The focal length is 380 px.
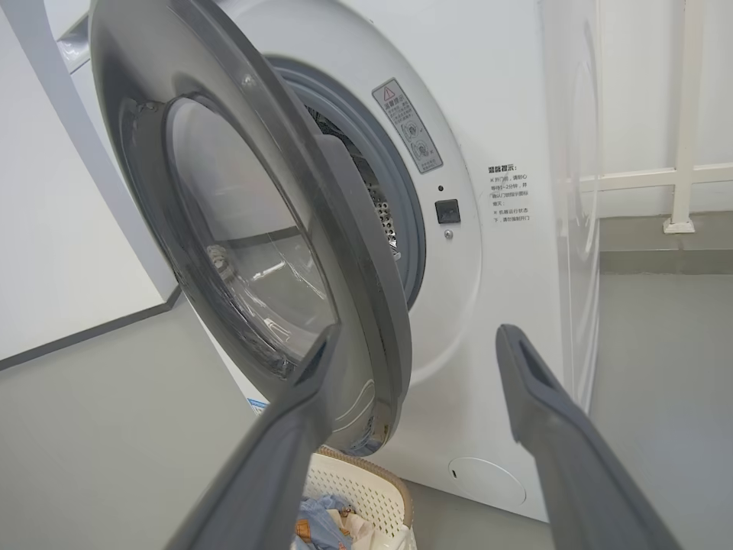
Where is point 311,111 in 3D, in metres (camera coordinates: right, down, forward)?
(-0.050, -0.149, 0.345)

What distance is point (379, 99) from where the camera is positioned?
0.304 metres

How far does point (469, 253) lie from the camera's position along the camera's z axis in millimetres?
326

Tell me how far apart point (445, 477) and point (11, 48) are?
1.668 m

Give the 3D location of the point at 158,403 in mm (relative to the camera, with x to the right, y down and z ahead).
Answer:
(-534, 332, 1013)

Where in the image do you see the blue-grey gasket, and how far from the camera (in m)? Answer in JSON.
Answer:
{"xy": [399, 192], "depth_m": 0.338}

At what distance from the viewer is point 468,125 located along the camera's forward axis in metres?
0.259

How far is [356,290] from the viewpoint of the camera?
0.213m

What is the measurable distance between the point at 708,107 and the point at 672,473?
758mm

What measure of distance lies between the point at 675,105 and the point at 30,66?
1797mm

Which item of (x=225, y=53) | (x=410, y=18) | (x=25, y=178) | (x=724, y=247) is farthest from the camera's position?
(x=25, y=178)

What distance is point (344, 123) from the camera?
329 millimetres

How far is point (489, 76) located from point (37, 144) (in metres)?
1.594

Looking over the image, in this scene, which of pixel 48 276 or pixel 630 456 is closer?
pixel 630 456

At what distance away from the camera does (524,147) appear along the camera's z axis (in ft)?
0.803

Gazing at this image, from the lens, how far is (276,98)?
186 millimetres

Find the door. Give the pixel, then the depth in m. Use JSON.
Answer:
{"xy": [350, 230], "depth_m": 0.198}

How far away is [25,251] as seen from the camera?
4.691 ft

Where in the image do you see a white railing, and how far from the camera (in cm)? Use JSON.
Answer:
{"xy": [686, 114], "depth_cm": 70.6}

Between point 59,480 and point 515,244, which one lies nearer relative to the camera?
point 515,244
